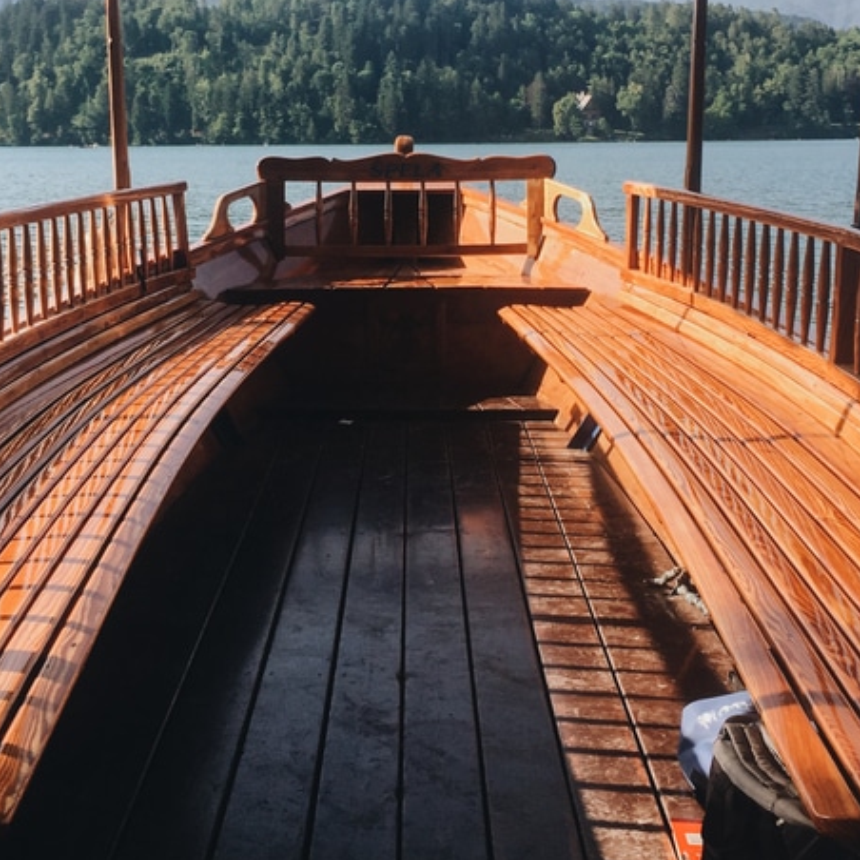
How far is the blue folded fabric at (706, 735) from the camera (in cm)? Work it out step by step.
Edge pixels: (745, 691), (688, 785)
Physical size ≈ 23.2 cm
Apparent size = √((745 − 688)² + (785 − 691)²) = 110 px
Focal length ≈ 1140 px
Depth = focal length × physical size ÷ apparent size = 1140 × 23.2 ÷ 110 = 240.4 cm
